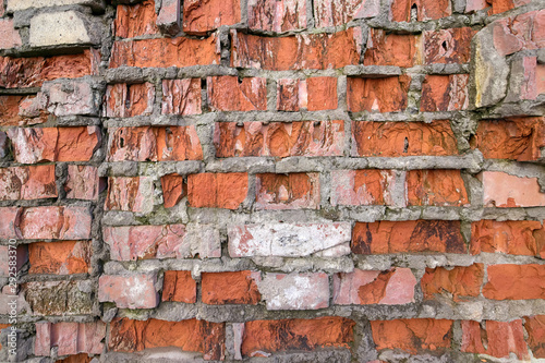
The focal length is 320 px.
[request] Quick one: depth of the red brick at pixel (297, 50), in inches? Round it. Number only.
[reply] 25
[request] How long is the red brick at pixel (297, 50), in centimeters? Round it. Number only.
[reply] 25
